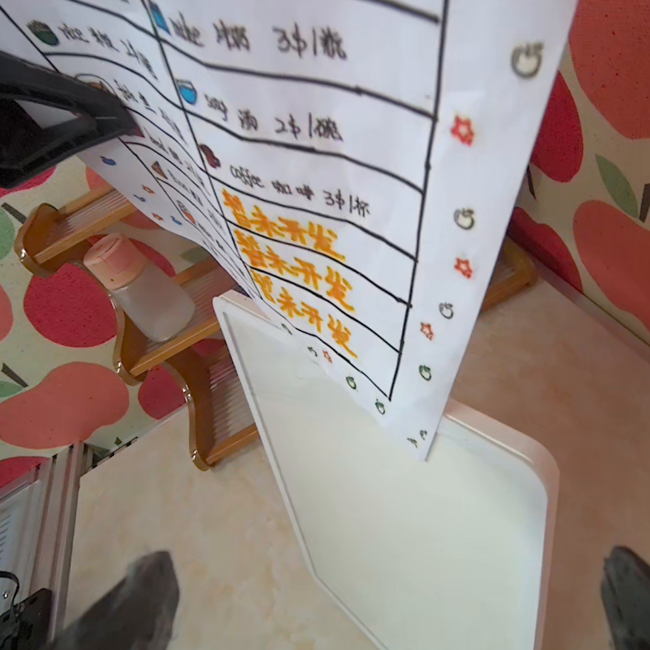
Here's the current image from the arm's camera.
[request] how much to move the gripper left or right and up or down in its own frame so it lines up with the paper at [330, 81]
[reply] Move 14 mm to the left and 89 mm up.
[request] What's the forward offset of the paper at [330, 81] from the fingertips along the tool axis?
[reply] Still 53 mm.
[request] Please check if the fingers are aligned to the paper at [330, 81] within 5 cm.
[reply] no
